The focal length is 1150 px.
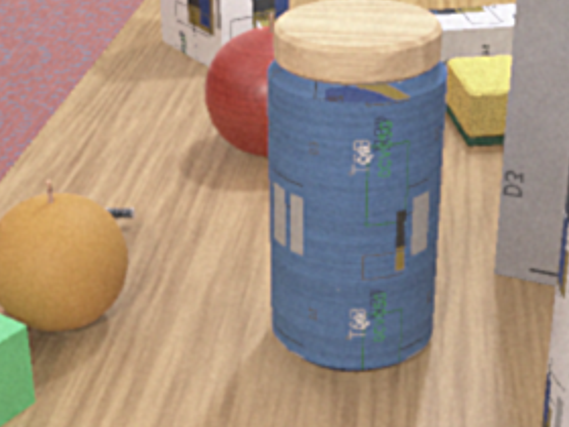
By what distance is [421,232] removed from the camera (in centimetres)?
45.7

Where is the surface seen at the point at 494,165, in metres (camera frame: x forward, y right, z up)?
(0.662, 0.119, 0.027)

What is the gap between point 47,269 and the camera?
0.475m

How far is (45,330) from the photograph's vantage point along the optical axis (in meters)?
0.498

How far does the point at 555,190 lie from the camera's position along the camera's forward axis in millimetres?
522

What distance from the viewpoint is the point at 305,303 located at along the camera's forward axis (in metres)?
0.468

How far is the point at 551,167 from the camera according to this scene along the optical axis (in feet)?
1.699

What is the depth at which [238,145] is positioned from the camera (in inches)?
25.79

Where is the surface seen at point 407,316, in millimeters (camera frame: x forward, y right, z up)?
(470, 49, -41)

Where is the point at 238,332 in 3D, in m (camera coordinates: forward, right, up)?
(0.509, -0.020, -0.053)

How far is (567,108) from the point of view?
50.3 cm

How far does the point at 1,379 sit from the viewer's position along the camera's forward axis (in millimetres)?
441
